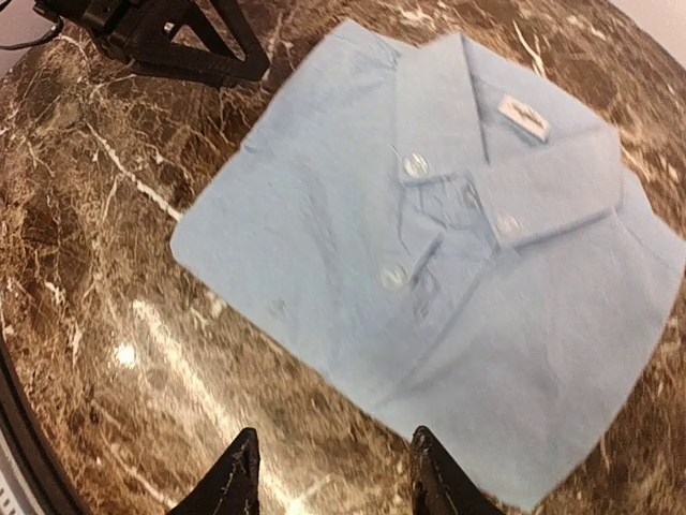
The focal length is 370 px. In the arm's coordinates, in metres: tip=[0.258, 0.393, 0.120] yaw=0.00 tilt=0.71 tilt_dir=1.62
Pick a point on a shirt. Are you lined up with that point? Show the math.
Shirt: at (467, 263)
Where the gripper would land, going straight down: (343, 399)
Offset right in the picture ≈ 0.066 m
Offset up in the picture ≈ 0.072 m
Picture right, in the arm's axes = (cos(yaw), sin(yaw)) = (cos(0.00), sin(0.00)) = (1.000, 0.000)
Picture up, in the arm's axes = (-sin(yaw), cos(yaw)) = (0.000, 1.000)
Move = offset right · picture right + offset up · picture up = 0.066 · (1.000, 0.000) + 0.072 · (0.000, 1.000) = (0.066, 0.072) m
Target = tip + move = (0.258, 0.393) + (0.066, 0.072) = (0.324, 0.465) m
Distance to move = √(0.066² + 0.072²) = 0.098 m
Lined up (within 0.02 m)? 0.098 ≥ 0.02, so no
